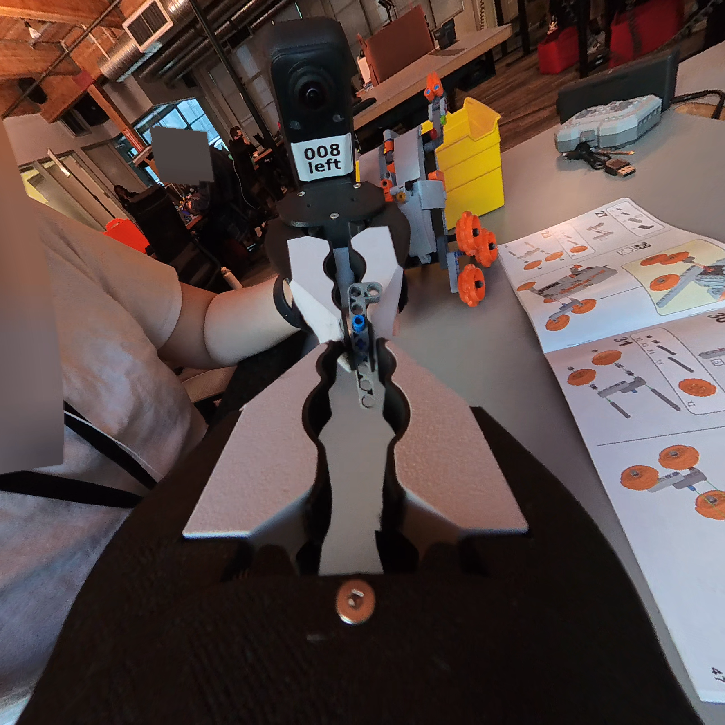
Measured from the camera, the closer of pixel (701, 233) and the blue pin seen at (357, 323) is the blue pin seen at (357, 323).
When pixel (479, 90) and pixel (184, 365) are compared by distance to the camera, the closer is pixel (184, 365).
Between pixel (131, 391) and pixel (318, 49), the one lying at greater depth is pixel (131, 391).
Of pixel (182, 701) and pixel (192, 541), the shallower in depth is pixel (182, 701).
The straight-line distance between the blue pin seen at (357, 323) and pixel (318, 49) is 14 centimetres.
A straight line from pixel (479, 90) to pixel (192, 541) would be 590 centimetres long.
